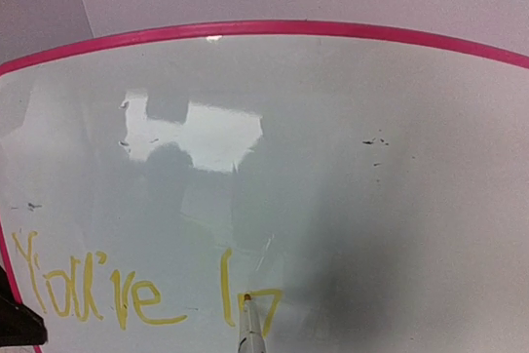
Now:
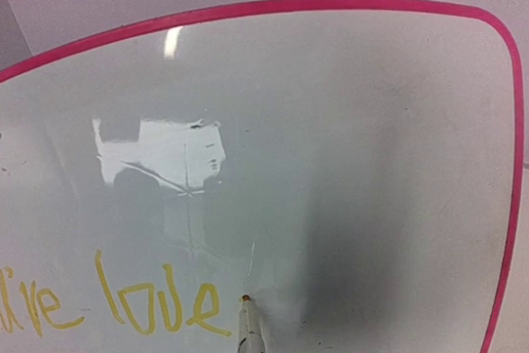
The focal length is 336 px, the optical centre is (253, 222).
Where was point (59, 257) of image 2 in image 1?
[170, 249]
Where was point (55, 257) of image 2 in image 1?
[164, 249]
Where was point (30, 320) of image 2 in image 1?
[112, 308]
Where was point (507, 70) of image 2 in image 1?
out of view
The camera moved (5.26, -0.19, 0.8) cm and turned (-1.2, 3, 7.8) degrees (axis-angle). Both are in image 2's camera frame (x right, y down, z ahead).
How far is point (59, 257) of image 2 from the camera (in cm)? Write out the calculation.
In image 1: (170, 249)
Lens distortion: too large to triangulate
Depth ≈ 15.4 cm
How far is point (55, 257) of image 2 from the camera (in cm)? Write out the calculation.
In image 1: (164, 249)
Lens distortion: too large to triangulate
Depth ≈ 15.5 cm
